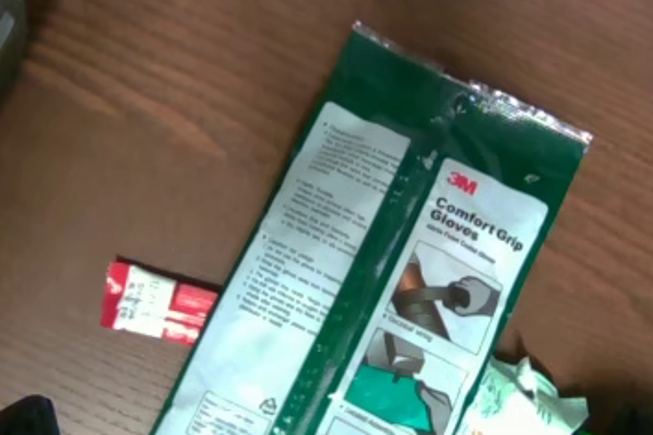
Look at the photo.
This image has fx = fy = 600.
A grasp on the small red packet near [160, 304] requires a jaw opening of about 3.1 centimetres.
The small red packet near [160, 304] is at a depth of 30.4 centimetres.
